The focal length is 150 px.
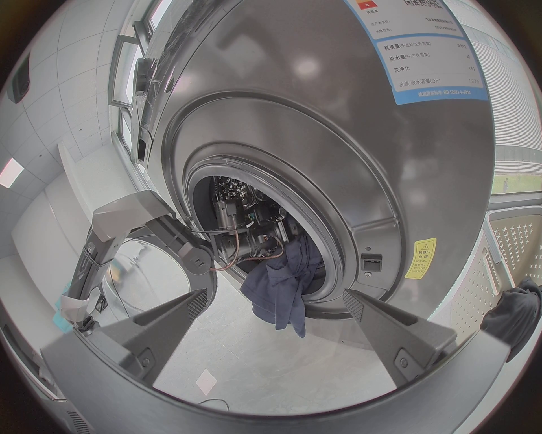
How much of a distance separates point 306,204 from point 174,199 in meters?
0.34

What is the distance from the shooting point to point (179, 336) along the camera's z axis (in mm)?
59

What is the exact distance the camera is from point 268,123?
10.4 cm

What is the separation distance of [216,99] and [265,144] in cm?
6.4

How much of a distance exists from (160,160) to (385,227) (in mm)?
364

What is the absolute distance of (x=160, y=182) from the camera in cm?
31.1

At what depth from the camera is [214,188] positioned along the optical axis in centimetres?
30.4

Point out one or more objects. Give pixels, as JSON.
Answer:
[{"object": "navy garment", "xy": [282, 282]}, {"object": "dark cloth", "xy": [510, 317]}]

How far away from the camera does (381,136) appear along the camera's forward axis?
66mm

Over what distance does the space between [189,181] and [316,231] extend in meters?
0.21

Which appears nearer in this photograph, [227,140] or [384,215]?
[384,215]

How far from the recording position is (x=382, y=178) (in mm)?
81

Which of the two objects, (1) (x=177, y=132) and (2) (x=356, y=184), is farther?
(1) (x=177, y=132)

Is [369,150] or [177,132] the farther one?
[177,132]

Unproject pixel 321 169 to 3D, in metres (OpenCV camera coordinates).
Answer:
(0.039, -0.037, 0.107)

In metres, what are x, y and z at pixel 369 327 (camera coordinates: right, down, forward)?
(0.056, 0.064, 0.060)

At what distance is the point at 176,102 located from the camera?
0.12 metres

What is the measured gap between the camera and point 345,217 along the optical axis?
4.85 inches
